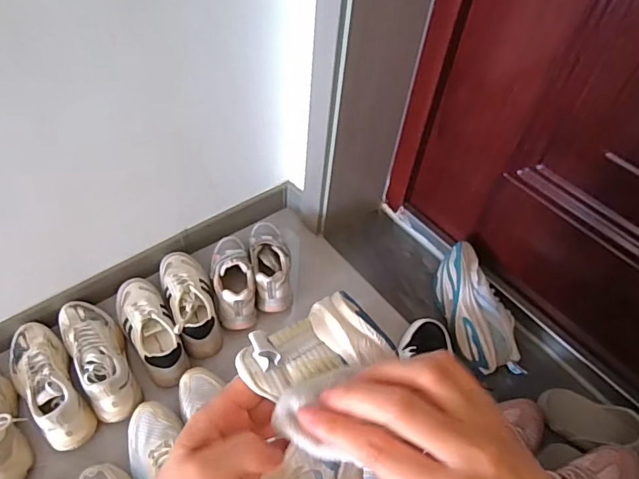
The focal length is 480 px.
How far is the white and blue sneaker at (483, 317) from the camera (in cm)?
92.3
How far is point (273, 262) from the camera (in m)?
0.960
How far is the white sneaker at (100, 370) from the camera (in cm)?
87.4
